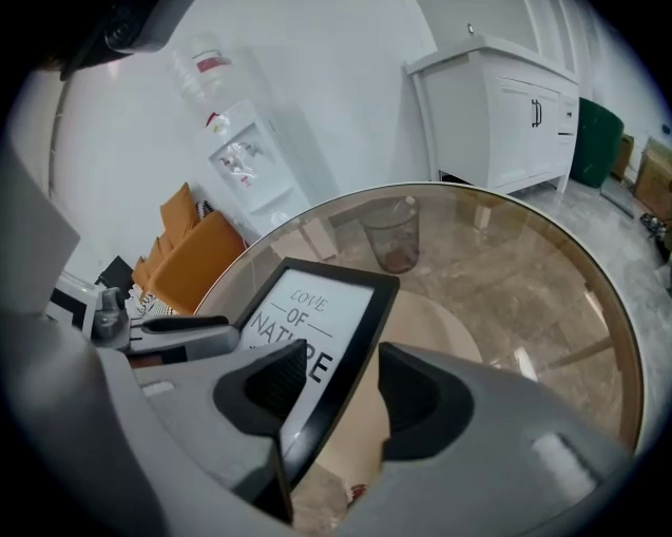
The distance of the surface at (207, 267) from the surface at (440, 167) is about 1454 millimeters.
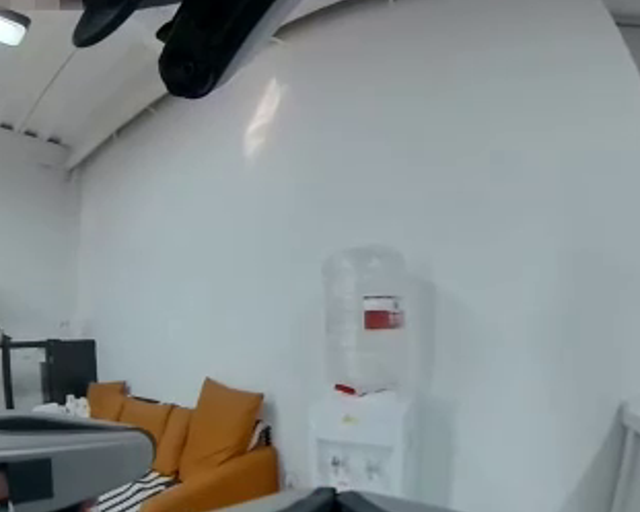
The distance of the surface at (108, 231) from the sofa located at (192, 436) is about 1820 millimeters.
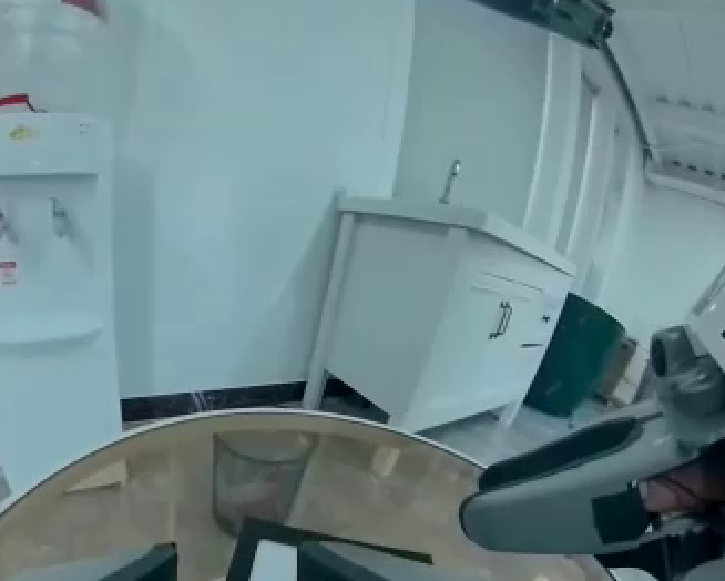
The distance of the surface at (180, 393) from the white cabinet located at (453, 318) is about 869 millimeters.
